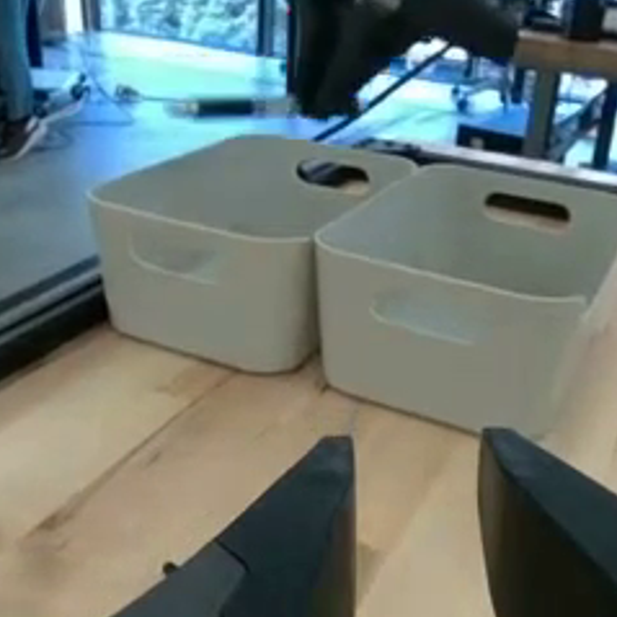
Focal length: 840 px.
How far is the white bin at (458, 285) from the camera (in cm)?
39.6
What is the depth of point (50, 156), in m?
3.807
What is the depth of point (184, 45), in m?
4.679
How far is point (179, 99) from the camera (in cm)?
439.9
